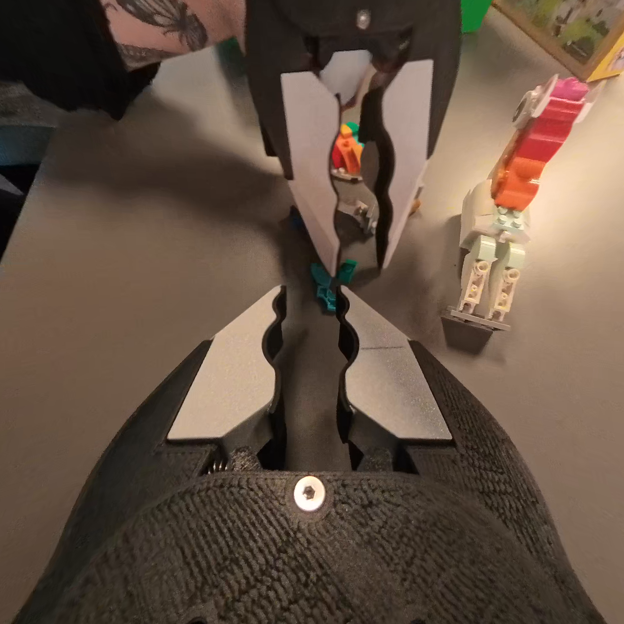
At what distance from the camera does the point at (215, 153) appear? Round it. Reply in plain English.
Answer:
It's about 23 cm away.
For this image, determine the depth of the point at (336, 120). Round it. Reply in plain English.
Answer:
Close to 12 cm.
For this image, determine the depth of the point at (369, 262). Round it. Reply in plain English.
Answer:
18 cm, roughly.
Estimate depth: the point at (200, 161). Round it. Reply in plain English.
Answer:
About 22 cm.
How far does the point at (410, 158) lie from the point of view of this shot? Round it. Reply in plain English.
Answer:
The point at (410, 158) sits about 14 cm away.
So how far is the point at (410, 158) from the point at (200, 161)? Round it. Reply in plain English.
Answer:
Best guess: 18 cm.
